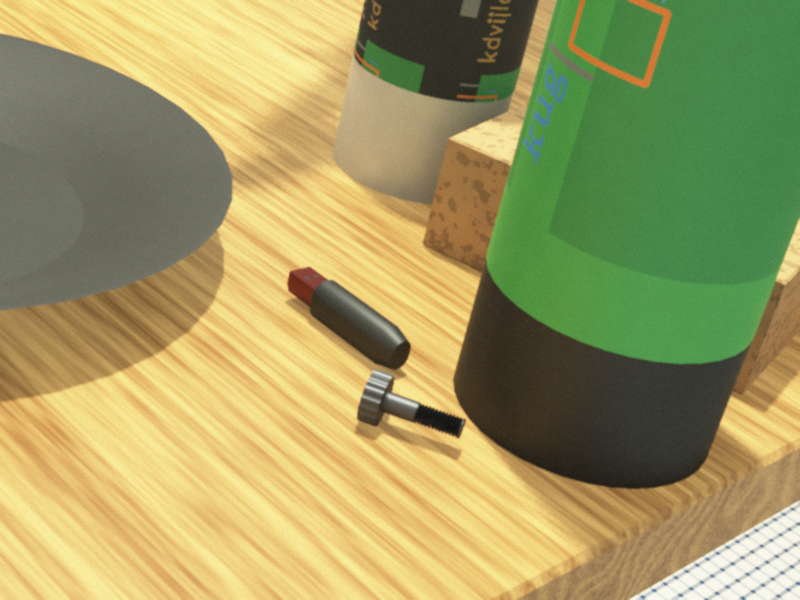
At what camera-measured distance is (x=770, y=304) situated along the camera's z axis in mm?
430

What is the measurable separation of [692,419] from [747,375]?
67mm

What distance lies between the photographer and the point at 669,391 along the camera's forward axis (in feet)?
1.22

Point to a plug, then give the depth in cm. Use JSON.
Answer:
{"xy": [350, 318], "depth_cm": 41.4}

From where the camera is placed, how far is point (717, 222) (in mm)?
348

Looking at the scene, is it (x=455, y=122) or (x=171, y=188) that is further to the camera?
(x=455, y=122)

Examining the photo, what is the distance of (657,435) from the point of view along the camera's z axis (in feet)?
1.24

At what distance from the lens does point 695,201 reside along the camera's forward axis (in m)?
0.34

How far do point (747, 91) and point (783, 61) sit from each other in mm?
10

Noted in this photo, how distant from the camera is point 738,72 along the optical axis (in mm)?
329

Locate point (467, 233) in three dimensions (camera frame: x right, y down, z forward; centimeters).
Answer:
(2.2, -2.2, 47.7)

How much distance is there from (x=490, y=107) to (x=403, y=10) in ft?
0.15

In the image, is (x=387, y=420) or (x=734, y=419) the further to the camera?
(x=734, y=419)

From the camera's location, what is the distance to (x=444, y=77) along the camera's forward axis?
19.50 inches

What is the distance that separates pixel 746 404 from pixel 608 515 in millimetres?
88

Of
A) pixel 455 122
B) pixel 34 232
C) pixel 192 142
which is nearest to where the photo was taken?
pixel 34 232

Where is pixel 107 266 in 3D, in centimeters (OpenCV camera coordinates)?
(-8.1, -0.9, 40.2)

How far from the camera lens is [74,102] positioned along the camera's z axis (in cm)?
49.1
